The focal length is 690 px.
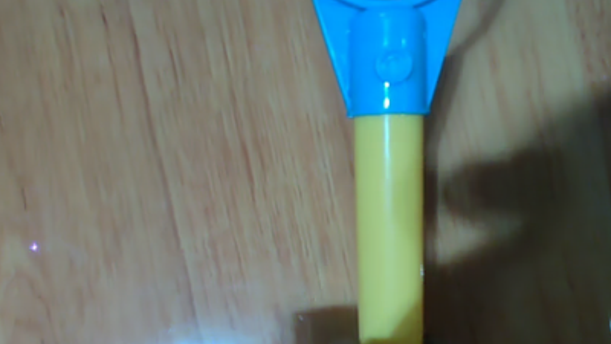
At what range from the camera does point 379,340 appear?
0.176 metres

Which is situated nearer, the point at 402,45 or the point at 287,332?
the point at 402,45

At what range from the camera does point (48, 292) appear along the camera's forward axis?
287 mm

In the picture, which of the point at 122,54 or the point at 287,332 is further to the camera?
the point at 122,54

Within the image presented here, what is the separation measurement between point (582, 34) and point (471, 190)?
8.4 cm

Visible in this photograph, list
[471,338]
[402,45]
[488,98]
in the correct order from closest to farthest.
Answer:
1. [402,45]
2. [471,338]
3. [488,98]

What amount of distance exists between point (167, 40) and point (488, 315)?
182 millimetres

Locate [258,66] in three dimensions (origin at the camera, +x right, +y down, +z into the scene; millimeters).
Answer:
(-21, -46, 306)

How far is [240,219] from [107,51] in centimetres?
9.7

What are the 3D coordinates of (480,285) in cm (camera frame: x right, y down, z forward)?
(7.2, 4.7, 28.6)

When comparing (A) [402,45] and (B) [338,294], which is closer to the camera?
(A) [402,45]

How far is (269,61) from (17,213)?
128 mm

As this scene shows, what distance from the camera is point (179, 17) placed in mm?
311

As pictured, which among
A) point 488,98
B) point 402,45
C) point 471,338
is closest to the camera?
point 402,45

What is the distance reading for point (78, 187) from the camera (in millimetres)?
296

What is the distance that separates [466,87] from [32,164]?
0.627 feet

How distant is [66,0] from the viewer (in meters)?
0.314

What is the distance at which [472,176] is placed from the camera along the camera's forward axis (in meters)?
0.296

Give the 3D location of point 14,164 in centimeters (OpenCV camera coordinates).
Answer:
(-12.7, -0.3, 29.8)

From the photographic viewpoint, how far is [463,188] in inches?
11.60

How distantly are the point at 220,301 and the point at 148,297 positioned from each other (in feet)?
0.100

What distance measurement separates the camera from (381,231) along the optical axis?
176 millimetres

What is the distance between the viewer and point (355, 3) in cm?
18.0
